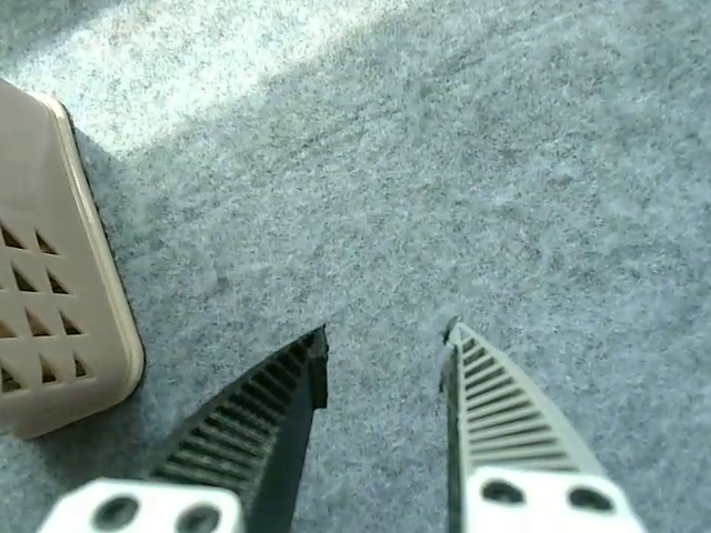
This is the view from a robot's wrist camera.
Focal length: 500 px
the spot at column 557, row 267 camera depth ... 0.19 m
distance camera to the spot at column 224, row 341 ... 0.20 m
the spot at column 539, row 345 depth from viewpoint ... 0.19 m
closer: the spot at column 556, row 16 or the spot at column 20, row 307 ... The spot at column 20, row 307
